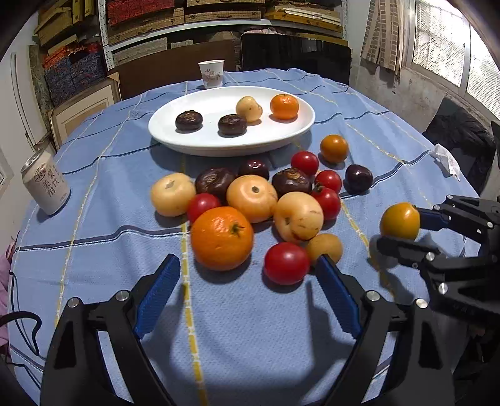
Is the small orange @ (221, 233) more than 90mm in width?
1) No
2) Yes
1) No
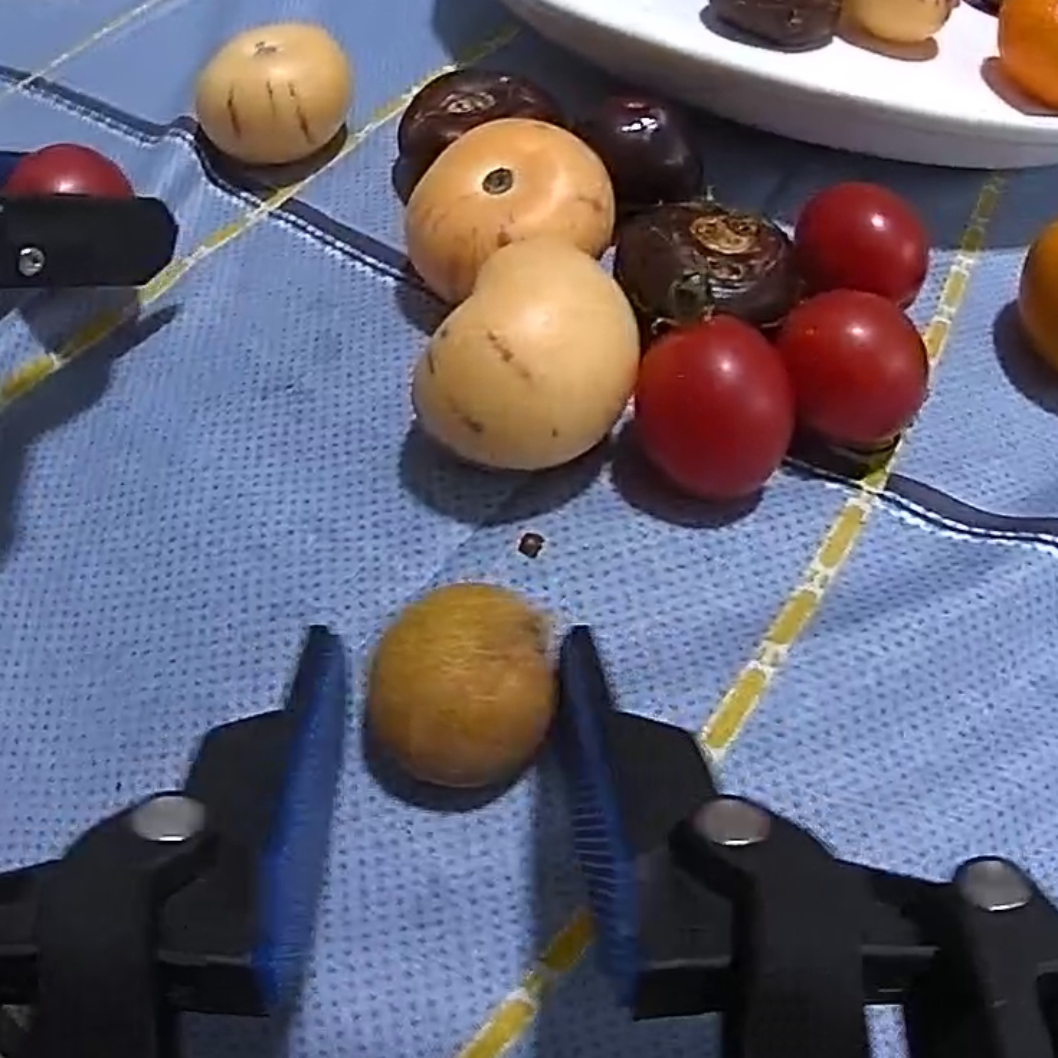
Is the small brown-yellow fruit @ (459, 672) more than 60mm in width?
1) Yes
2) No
2) No
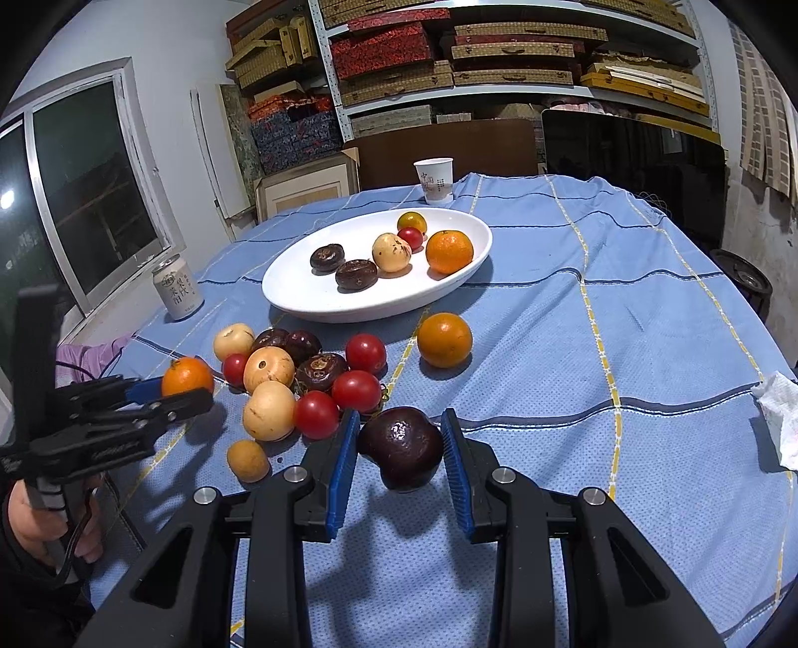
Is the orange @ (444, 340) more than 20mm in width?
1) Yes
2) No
1) Yes
